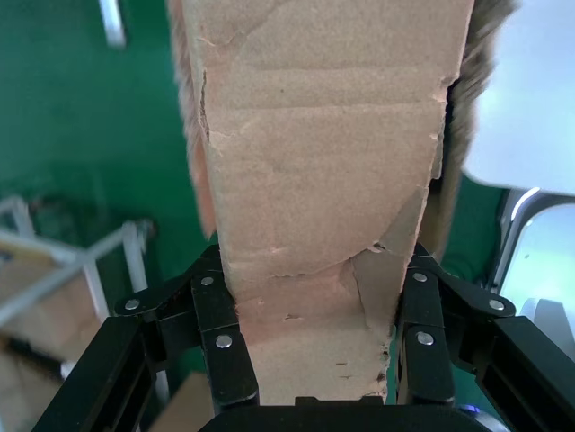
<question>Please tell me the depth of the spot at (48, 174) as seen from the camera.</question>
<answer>Somewhere near 1874 millimetres.</answer>
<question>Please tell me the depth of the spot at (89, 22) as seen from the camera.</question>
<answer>Somewhere near 1385 millimetres.</answer>
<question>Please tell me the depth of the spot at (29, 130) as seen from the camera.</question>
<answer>Somewhere near 1775 millimetres.</answer>
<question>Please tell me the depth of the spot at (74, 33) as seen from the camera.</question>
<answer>Somewhere near 1430 millimetres.</answer>
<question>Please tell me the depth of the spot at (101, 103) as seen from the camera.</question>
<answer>Somewhere near 1540 millimetres.</answer>
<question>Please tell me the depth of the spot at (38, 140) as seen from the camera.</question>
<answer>Somewhere near 1788 millimetres.</answer>
